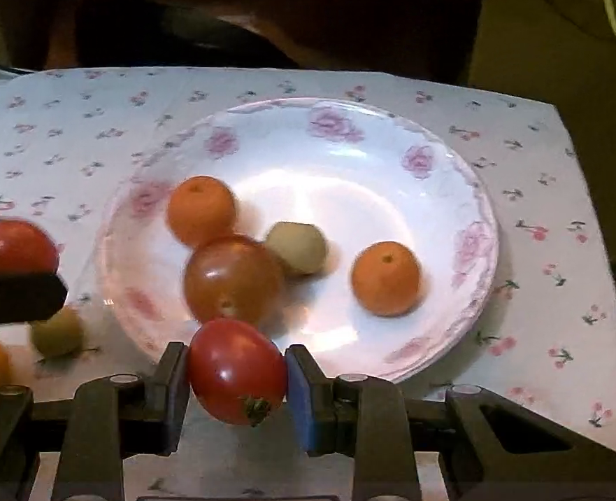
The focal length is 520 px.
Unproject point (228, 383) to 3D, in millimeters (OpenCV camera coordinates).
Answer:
(-20, 34, 130)

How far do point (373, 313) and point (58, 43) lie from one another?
1.246 ft

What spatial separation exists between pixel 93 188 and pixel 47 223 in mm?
36

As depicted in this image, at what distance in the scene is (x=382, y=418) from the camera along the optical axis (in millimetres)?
85

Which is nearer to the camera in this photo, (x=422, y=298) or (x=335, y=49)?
(x=422, y=298)

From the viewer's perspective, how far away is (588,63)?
12.42 inches

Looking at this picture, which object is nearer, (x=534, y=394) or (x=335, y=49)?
(x=534, y=394)

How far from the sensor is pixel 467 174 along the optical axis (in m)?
0.25

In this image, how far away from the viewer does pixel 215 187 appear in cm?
24.1

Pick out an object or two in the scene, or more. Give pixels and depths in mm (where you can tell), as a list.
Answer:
- small tan fruit (297, 246): 228 mm
- reddish-brown tomato (231, 278): 200 mm
- greenish fruit (56, 332)
- cherry-print cloth (13, 151): 323 mm

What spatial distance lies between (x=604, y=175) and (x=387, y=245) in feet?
0.89

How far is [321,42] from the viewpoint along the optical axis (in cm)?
40.2

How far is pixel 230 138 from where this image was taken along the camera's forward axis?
0.933ft

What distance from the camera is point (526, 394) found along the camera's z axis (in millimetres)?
205

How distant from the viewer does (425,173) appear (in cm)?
26.4

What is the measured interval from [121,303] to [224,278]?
0.05m

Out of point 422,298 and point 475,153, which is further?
point 475,153

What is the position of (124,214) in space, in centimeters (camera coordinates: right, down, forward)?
(-8.8, -1.7, 24.0)
